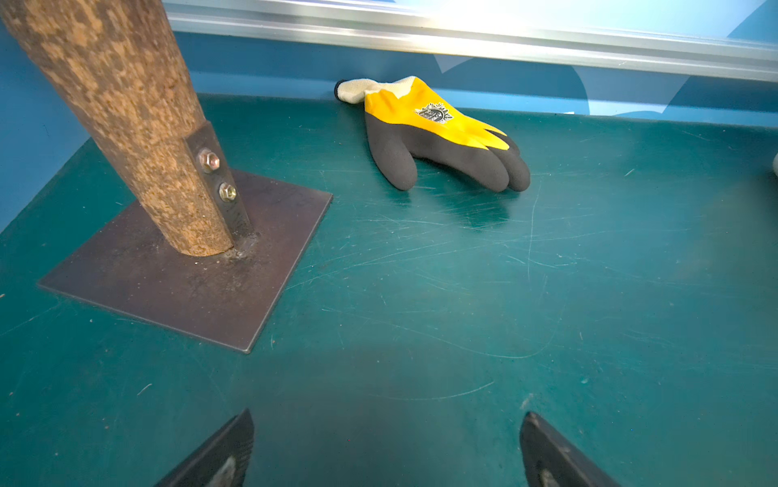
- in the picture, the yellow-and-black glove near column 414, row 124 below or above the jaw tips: above
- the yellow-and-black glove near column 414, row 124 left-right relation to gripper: right
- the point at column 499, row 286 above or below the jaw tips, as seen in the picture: above
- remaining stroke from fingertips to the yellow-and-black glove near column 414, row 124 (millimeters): 220
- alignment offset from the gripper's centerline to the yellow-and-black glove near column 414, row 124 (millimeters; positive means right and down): [28, -79]
